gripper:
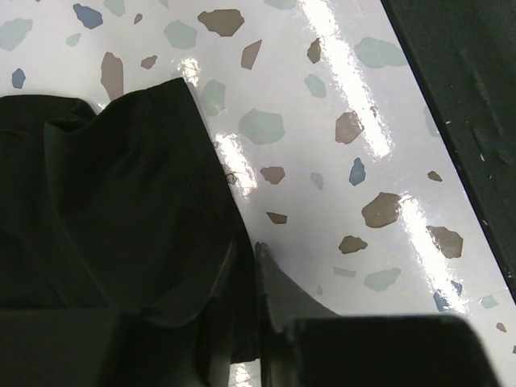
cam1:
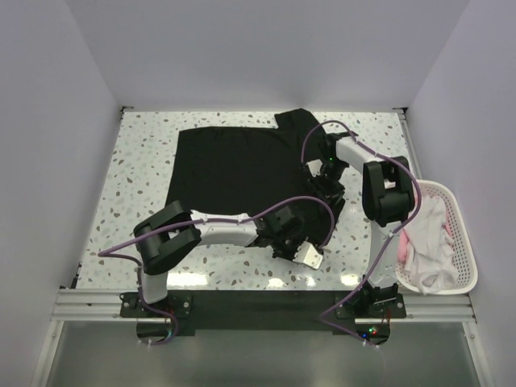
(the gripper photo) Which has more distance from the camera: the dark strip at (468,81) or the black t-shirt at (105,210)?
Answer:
black t-shirt
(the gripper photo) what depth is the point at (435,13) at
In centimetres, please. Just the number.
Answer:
12.4
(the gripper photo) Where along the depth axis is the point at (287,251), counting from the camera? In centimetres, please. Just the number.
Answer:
15.0
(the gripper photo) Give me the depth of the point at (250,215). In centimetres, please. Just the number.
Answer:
15.0
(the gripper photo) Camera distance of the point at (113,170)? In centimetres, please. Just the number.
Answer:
14.6
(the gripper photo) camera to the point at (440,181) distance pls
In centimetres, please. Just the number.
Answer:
13.6
